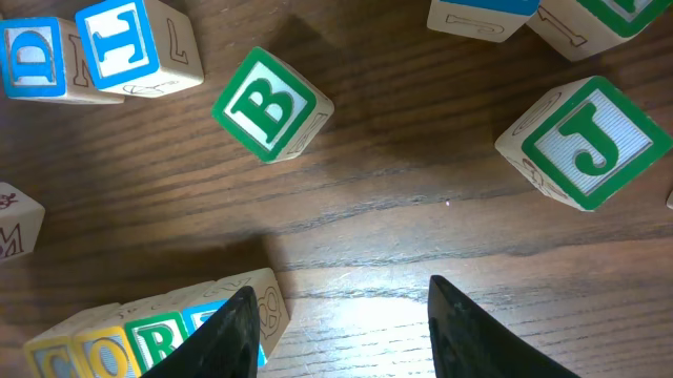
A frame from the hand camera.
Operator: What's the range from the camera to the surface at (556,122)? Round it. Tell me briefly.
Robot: Around 4 inches.
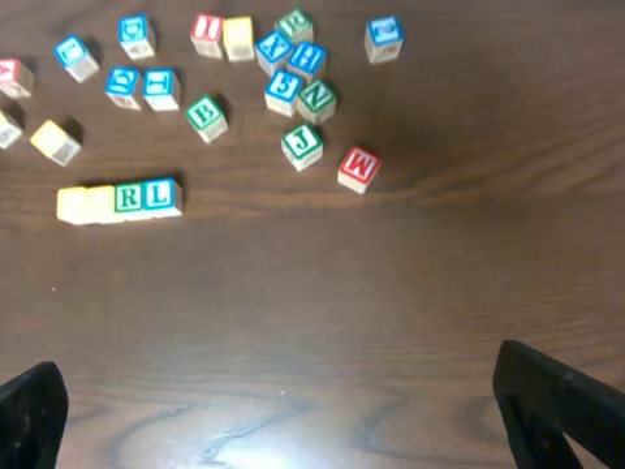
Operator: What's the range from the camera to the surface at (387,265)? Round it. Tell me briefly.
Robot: Around 16 inches.
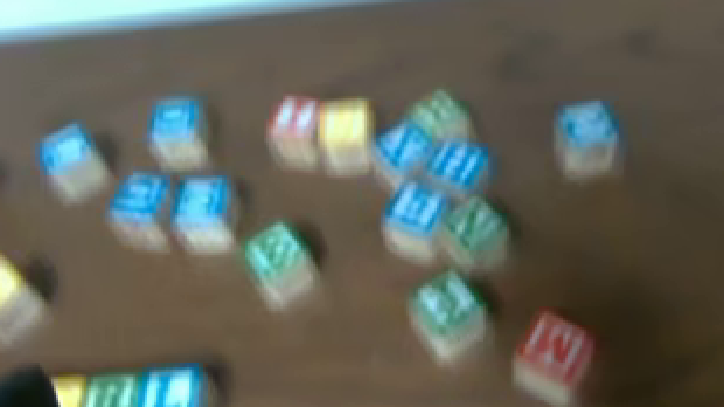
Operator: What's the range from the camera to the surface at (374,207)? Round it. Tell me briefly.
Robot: Around 19 inches.
